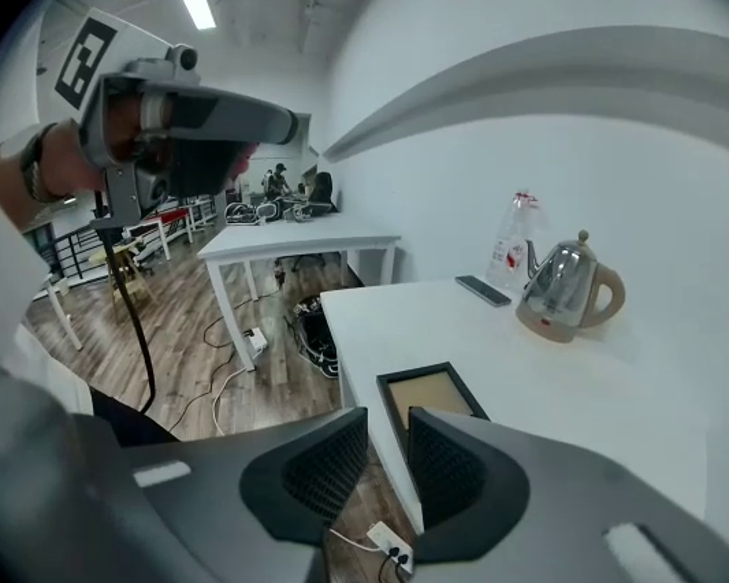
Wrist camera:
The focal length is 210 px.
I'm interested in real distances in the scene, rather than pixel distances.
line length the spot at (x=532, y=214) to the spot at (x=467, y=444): 56.7 centimetres
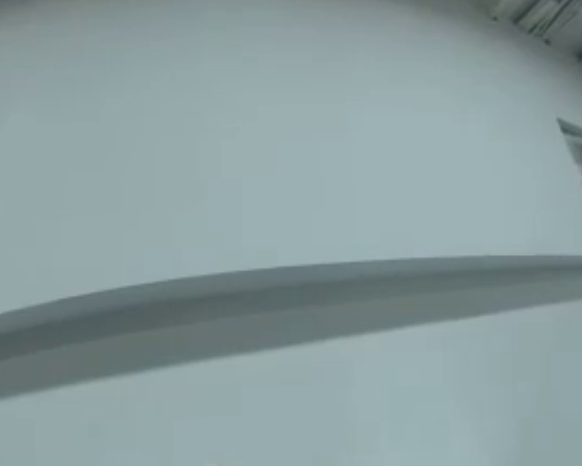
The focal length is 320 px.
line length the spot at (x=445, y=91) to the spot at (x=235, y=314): 72.2 centimetres
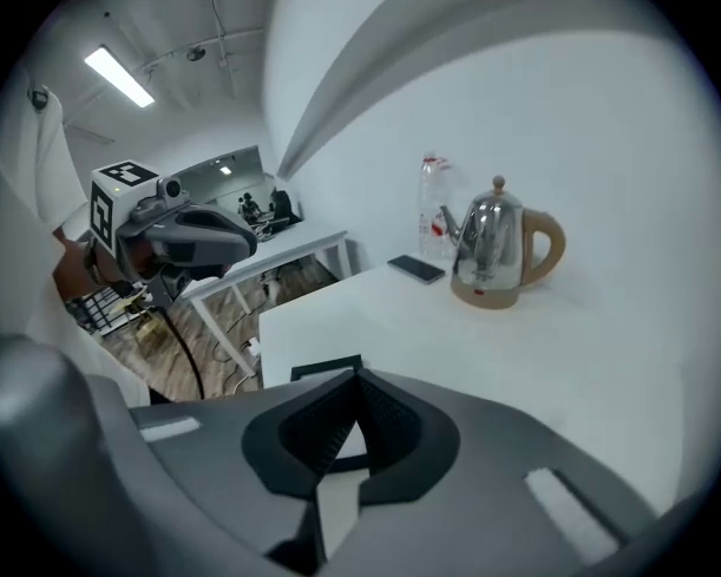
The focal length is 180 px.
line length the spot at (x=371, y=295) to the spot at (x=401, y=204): 42.4 centimetres
